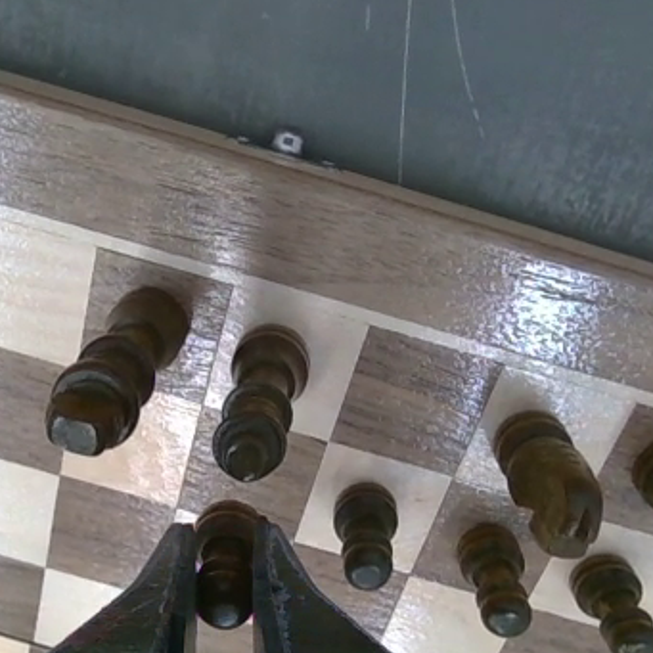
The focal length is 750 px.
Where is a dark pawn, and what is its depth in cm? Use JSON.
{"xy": [366, 510], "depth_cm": 17.3}
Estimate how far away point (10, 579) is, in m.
0.206
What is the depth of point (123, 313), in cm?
15.6
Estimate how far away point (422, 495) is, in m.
0.180
